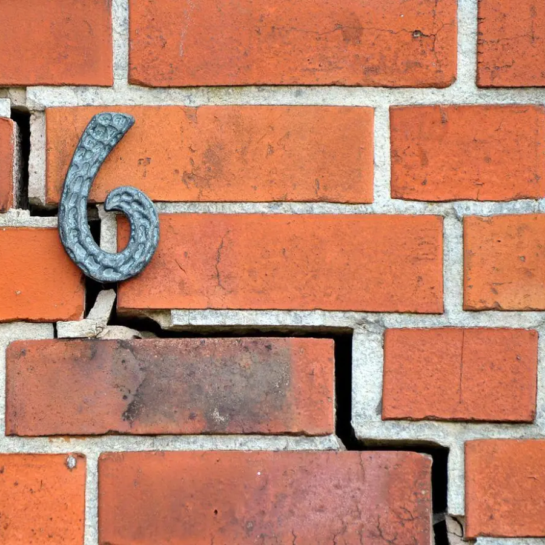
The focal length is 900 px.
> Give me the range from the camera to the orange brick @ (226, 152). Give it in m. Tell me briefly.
From the viewpoint of this photo, the orange brick @ (226, 152) is 0.647 m away.
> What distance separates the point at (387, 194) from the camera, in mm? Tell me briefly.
The point at (387, 194) has a depth from the camera of 645 mm.
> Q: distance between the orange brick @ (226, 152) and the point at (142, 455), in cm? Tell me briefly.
Taking depth into account, the orange brick @ (226, 152) and the point at (142, 455) are 22.6 cm apart.
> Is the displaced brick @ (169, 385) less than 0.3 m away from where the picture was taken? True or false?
false
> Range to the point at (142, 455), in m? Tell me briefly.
In this image, the depth of the point at (142, 455) is roughly 0.643 m.
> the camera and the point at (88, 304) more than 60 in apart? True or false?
false
